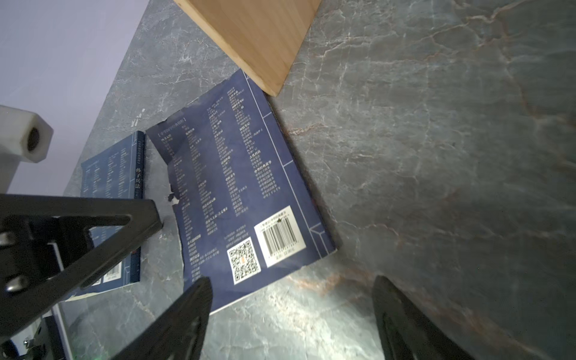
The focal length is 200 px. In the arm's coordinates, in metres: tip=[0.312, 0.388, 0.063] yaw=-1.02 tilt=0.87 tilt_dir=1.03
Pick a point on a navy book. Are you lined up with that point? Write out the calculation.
Navy book: pixel (250, 226)
Going straight down, the gripper lands at: (323, 271)
Error right in the image ≈ -0.054 m
Error up in the image ≈ 0.029 m
Image right, in the arm's axes = (cos(yaw), sin(yaw)) = (cos(-1.02), sin(-1.02)) = (0.523, -0.852)
Image up, in the arm's axes = (-sin(yaw), cos(yaw)) = (0.852, 0.523)
Move = error right * image right + error up * image up = -0.054 * (0.523, -0.852) + 0.029 * (0.852, 0.523) = (-0.004, 0.061) m
Goal = tip + move = (0.312, 0.388) + (-0.004, 0.061) = (0.308, 0.449) m
Distance to move = sqrt((-0.004)^2 + 0.061^2) = 0.061 m
Lined up (within 0.02 m)? 0.061 >= 0.02, so no
